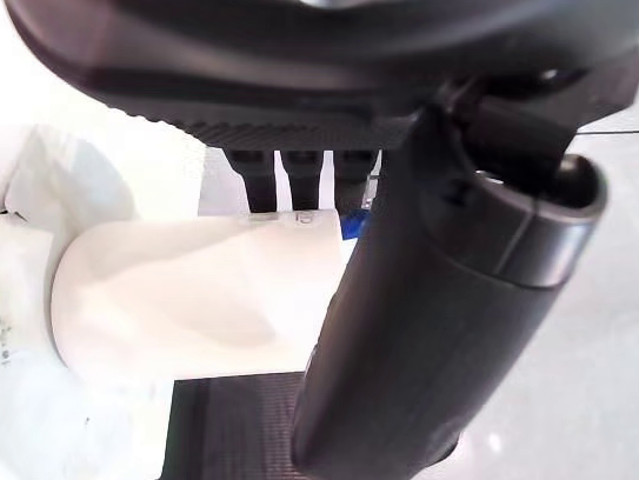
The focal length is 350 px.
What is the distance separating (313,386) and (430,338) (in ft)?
0.115

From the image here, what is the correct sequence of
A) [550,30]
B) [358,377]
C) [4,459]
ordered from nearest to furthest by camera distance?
1. [550,30]
2. [358,377]
3. [4,459]

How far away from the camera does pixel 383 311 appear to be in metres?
0.061

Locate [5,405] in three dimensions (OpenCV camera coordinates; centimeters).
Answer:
(-11.1, 5.9, 12.7)

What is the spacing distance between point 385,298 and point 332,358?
21 millimetres

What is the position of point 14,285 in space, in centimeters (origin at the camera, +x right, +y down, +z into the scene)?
(-10.9, 1.6, 13.1)

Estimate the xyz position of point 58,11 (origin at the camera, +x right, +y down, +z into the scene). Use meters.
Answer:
(-0.033, -0.029, 0.046)

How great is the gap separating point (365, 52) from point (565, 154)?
37 mm

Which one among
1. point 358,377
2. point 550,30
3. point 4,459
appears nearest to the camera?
point 550,30

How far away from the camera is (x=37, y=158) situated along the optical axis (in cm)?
14.7

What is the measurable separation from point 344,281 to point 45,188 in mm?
142

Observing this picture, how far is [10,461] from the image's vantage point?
0.127m

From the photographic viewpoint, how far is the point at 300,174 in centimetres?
13.9

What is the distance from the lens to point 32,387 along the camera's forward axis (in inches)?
5.39

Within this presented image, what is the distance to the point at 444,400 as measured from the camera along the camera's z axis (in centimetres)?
6.3

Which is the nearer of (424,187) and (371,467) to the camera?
(424,187)

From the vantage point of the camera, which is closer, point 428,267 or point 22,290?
point 428,267

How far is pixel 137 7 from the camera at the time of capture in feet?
0.144

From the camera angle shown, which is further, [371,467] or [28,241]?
[28,241]

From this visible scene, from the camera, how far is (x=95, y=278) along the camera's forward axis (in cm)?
13.3

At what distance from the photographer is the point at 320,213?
5.51 inches

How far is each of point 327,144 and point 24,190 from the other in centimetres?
13.2

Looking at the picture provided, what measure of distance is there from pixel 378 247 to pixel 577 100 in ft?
0.116
